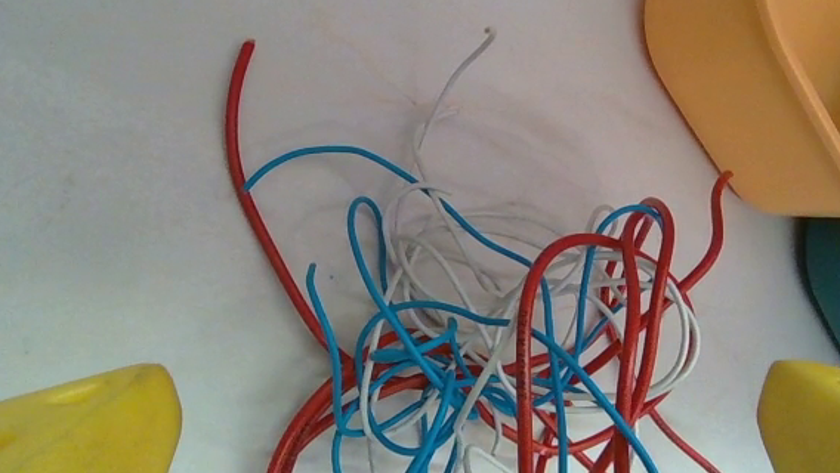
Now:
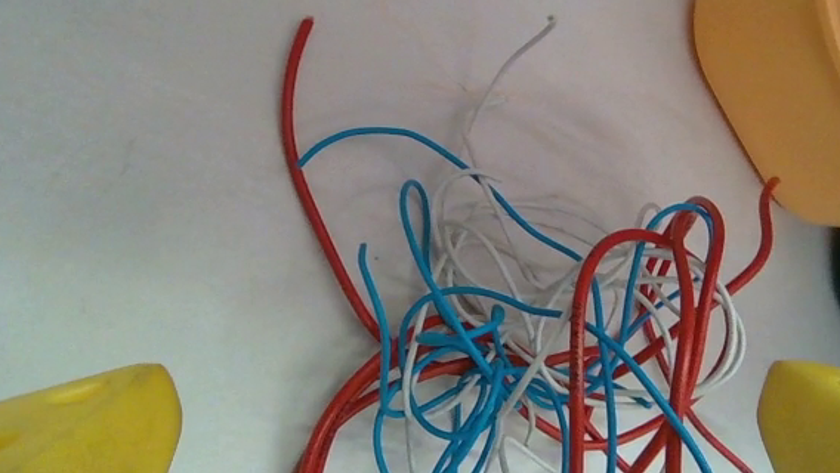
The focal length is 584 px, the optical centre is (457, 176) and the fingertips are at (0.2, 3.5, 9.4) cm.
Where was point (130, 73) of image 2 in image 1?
[66, 105]
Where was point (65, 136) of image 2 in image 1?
[0, 173]
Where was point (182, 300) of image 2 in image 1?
[132, 332]
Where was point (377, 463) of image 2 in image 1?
out of view
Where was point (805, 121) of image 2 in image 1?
[754, 114]
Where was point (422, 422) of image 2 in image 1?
[382, 439]
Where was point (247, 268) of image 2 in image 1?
[199, 295]
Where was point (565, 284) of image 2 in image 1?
[522, 291]
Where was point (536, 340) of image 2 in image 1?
[494, 350]
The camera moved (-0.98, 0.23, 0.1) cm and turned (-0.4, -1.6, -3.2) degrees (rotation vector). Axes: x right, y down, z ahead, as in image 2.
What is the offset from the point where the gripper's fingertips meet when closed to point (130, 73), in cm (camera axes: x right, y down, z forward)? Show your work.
In image 1: (66, 105)
Lens distortion: small
Corrected for the turn = (66, 105) rotated by (0.4, 1.6, 3.2) degrees = (93, 81)
Shift in x = 93 - 130 = -37 px
Pixels from centre = 93 - 457 = -364 px
Depth = (focal length * move right - pixels from centre * move ahead) / shift = (584 * (-0.98) - (-364) * 0.1) / (-37) = (-572.32 - (-36.4)) / (-37) = -535.92 / (-37) = 14.5 cm
Right of the camera = (x - centre x) * depth / focal length = (130 - 457) * 14.5 / 584 = -8.1 cm
Down from the camera = (y - centre y) * depth / focal length = (73 - 176) * 14.5 / 584 = -2.6 cm
Offset = (right, down, depth) - fingertips = (-8.1, -2.6, 14.5) - (0.2, 3.5, 9.4) = (-8.3, -6.1, 5.1) cm
Would closing now pinch that exact spot? no
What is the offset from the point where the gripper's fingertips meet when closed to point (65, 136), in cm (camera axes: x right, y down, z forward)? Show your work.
In image 1: (0, 173)
Lens distortion: small
Corrected for the turn = (0, 173) rotated by (0.4, 1.6, 3.2) degrees = (27, 145)
Shift in x = 27 - 65 = -38 px
Pixels from centre = 27 - 457 = -430 px
Depth = (focal length * move right - pixels from centre * move ahead) / shift = (584 * (-0.98) - (-430) * 0.1) / (-38) = (-572.32 - (-43)) / (-38) = -529.32 / (-38) = 13.9 cm
Right of the camera: about -9.5 cm
Down from the camera: about -1.0 cm
Offset = (right, down, depth) - fingertips = (-9.5, -1.0, 13.9) - (0.2, 3.5, 9.4) = (-9.7, -4.5, 4.5) cm
Would closing now pinch that exact spot? no
